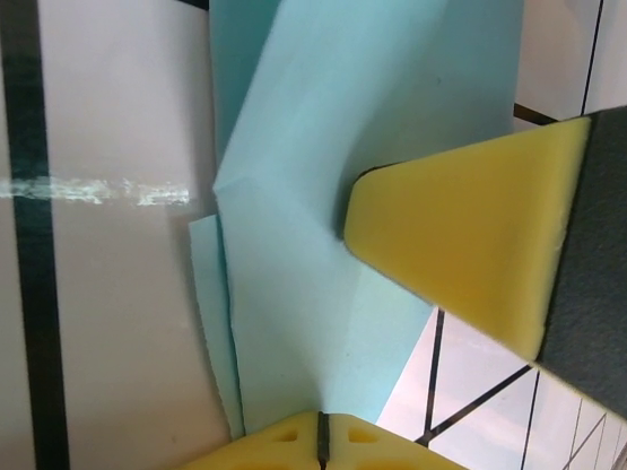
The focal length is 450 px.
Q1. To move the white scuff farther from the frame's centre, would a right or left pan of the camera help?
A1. Right

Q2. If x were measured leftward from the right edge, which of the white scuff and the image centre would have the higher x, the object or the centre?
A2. The object

